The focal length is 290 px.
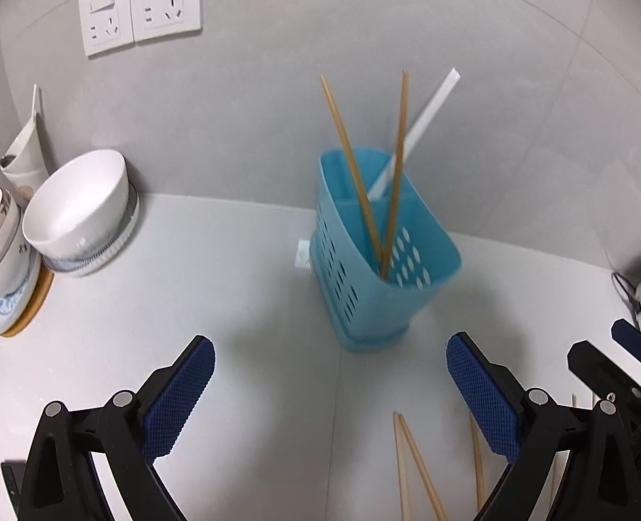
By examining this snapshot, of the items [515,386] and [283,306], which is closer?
[515,386]

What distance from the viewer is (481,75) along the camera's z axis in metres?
0.21

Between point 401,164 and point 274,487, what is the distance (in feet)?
0.99

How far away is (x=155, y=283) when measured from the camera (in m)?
0.31

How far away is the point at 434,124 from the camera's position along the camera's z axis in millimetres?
271

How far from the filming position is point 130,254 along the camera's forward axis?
32.8 centimetres

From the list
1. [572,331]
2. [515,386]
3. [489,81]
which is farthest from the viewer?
[572,331]

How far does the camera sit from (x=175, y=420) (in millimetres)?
73

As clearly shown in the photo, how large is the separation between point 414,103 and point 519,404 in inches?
11.16

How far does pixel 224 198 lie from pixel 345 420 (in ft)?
1.06

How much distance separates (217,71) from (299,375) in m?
0.32

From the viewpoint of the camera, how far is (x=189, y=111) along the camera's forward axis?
28.1 cm

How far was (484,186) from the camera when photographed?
0.32 meters

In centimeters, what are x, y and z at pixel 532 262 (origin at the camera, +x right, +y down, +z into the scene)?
(35.1, 0.3, 38.9)

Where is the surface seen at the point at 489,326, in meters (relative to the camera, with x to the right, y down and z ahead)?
(0.213, 0.084, 0.316)

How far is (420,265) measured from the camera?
0.838 feet

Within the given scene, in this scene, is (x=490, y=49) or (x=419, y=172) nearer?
(x=490, y=49)

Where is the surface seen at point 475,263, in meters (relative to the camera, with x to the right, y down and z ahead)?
(0.221, 0.005, 0.373)

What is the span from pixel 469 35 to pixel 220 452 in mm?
452

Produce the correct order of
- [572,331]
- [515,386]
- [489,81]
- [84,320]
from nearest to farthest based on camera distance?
[515,386]
[489,81]
[84,320]
[572,331]

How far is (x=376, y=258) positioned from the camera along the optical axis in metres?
0.25

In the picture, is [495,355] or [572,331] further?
[572,331]

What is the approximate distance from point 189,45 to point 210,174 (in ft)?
0.58
